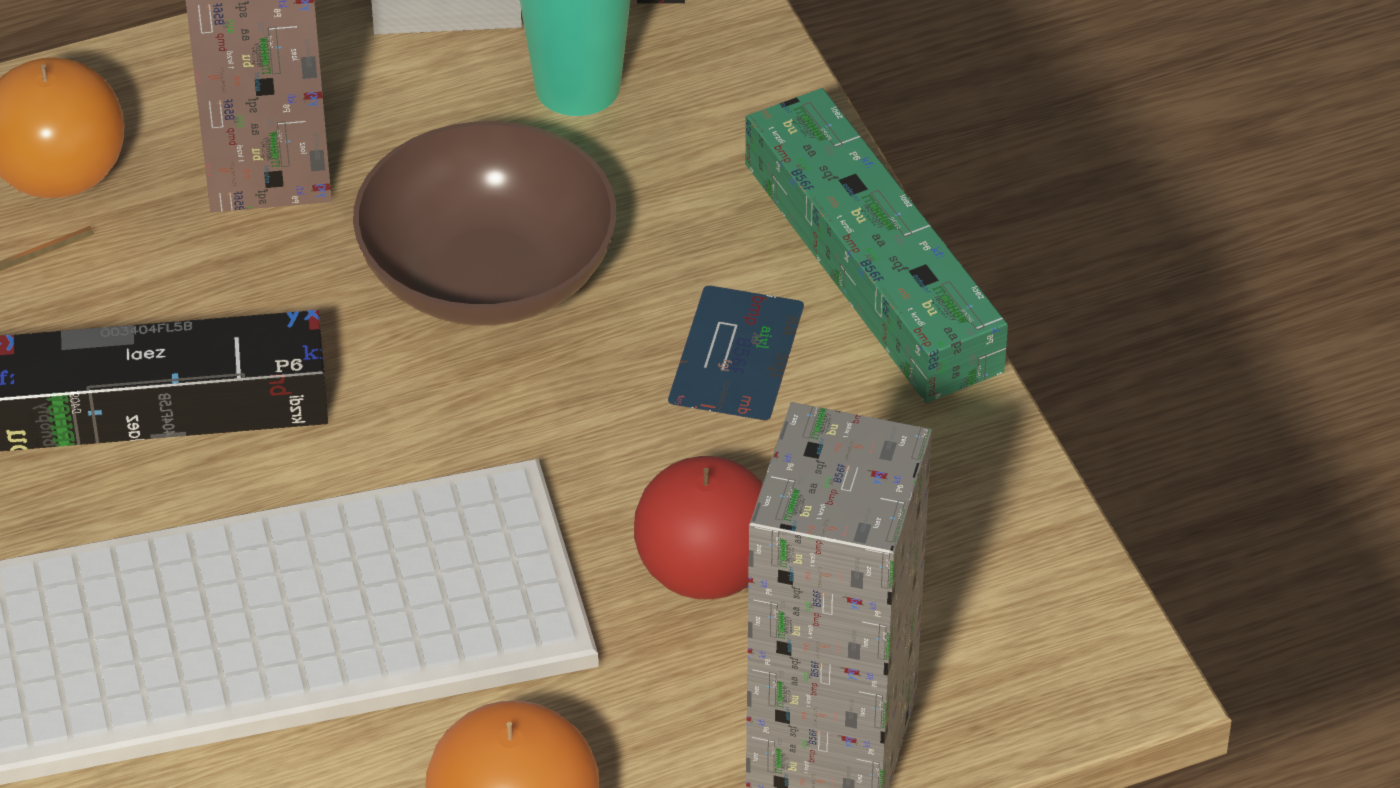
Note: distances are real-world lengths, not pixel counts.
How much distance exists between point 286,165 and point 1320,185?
1.19 meters

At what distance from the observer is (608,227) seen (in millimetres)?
2290

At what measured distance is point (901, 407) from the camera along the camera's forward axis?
7.426ft

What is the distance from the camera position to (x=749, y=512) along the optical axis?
2139 mm

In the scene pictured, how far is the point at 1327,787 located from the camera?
9.626 ft

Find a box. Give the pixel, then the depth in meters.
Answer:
[835, 600], 1.979 meters

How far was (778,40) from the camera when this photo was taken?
2448 mm

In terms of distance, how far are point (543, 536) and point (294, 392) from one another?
15.5 cm

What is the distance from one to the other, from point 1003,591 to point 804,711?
178 millimetres

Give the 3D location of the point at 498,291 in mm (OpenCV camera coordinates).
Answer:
(-105, -54, 2313)

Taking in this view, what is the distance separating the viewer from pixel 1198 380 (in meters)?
3.18

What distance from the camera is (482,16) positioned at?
8.023 ft

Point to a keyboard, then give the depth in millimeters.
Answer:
(284, 619), 2147 millimeters

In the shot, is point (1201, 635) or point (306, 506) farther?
point (1201, 635)

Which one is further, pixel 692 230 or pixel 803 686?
pixel 692 230

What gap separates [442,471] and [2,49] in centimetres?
128.5

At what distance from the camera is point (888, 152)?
3338mm

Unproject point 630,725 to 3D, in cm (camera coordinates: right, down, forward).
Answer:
(-3.3, 15.9, 212.5)

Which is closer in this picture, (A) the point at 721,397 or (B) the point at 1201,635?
(A) the point at 721,397
